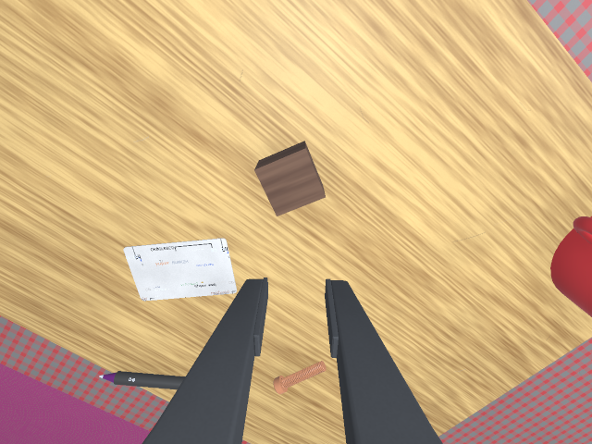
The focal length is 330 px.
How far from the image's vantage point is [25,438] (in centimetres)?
150.3

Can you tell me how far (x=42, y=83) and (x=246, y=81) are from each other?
137 millimetres

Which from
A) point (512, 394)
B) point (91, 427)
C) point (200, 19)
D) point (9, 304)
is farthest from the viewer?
point (91, 427)

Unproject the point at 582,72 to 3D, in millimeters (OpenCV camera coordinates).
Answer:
(188, -98, 214)

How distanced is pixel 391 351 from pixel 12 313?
0.351m

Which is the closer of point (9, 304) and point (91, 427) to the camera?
point (9, 304)

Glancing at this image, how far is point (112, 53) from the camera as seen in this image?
210mm

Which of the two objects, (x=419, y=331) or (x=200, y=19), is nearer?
(x=200, y=19)

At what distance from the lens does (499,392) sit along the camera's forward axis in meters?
0.333

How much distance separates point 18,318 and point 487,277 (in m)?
0.420

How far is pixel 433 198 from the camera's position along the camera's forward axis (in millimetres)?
249

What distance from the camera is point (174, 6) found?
200mm

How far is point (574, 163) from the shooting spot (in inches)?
9.37

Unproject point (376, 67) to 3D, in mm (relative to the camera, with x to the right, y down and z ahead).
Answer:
(53, -102, 213)

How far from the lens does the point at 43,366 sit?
0.322 meters

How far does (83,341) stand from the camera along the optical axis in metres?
0.308

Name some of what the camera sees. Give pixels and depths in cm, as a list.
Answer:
- bolt (298,376): 31.1 cm
- card (181,269): 27.5 cm
- block (289,178): 21.5 cm
- marker (144,379): 31.4 cm

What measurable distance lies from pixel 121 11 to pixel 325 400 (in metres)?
0.371
